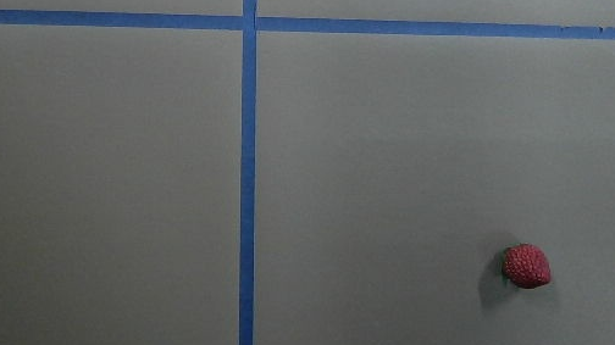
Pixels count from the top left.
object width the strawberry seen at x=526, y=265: 3.0 cm
